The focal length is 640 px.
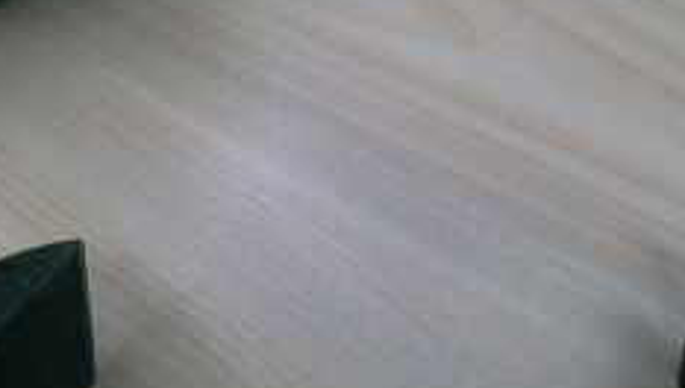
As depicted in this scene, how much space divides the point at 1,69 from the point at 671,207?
0.428 feet

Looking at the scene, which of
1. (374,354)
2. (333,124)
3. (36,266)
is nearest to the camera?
(36,266)

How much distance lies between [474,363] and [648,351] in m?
0.028

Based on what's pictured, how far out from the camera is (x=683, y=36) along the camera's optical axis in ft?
0.444

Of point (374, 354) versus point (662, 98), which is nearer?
point (374, 354)

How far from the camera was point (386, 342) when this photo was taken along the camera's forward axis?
102 millimetres

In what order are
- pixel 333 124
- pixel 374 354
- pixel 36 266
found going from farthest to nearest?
pixel 333 124 > pixel 374 354 > pixel 36 266

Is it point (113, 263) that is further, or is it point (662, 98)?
point (662, 98)

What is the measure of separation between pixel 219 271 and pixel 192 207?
0.014 meters

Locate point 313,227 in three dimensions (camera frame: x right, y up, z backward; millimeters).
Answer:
(-5, -6, -111)

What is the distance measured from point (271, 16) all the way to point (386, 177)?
0.149 feet

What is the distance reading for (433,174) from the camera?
117mm

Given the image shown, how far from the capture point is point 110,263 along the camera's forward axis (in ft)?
0.352

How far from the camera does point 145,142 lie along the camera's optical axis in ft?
0.391

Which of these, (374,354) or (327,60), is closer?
(374,354)

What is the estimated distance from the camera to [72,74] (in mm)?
127

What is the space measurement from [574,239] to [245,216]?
0.057 meters

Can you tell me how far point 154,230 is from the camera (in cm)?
11.0

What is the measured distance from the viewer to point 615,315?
0.344 ft

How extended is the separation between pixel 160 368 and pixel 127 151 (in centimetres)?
4.2

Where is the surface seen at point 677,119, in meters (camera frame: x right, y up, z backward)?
(0.064, 0.014, -0.125)

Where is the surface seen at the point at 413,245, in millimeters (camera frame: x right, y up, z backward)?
(12, -9, -110)

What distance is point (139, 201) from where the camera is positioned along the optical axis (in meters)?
0.113
